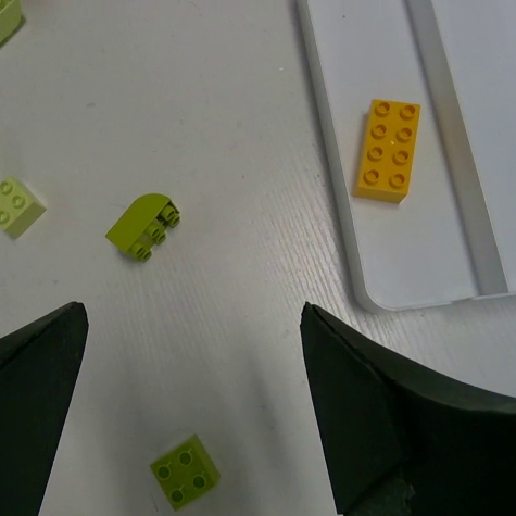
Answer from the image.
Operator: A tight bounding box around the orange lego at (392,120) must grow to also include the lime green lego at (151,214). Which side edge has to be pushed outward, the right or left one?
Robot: Left.
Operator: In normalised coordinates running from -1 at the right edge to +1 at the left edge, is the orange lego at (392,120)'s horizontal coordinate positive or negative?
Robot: Negative.
